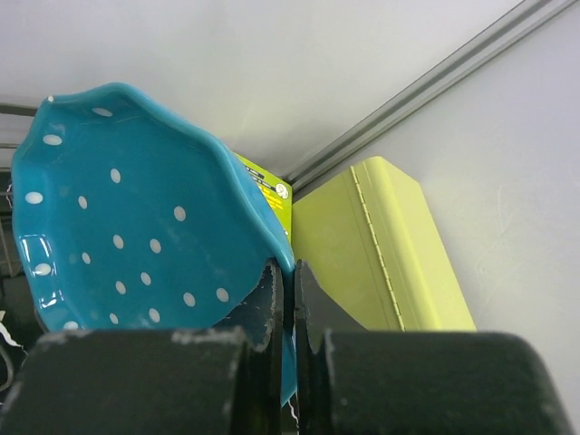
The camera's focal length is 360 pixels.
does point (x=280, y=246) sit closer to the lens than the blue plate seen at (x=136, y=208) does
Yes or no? yes
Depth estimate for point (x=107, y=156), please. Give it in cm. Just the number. 17.8
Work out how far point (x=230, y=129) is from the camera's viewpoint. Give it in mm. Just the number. 416
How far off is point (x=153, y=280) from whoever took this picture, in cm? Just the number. 18.7
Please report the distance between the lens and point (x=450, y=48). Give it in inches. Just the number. 16.7
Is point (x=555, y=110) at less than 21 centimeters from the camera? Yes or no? no
